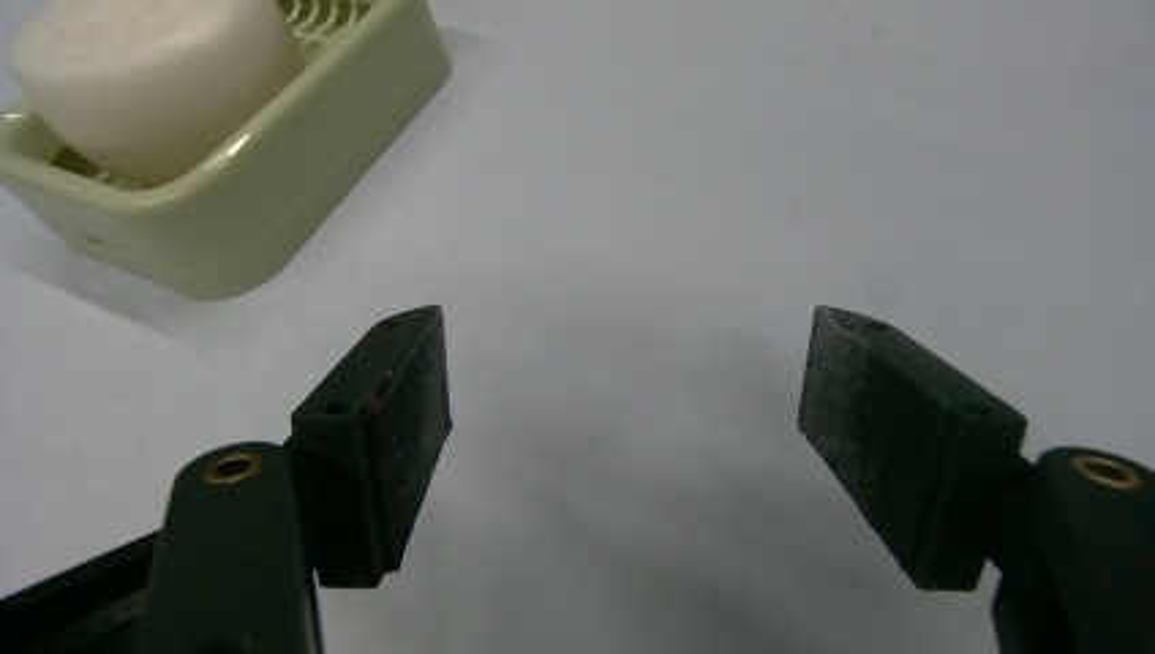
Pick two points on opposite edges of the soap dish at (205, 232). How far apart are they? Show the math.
Real span ≈ 12.5 cm
Opposite edges: (51, 228), (447, 74)
Span in the image = √((447 - 51)² + (228 - 74)²) = 425 px
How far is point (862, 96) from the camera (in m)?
0.179
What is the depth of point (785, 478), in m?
0.120
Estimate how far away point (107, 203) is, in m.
0.141
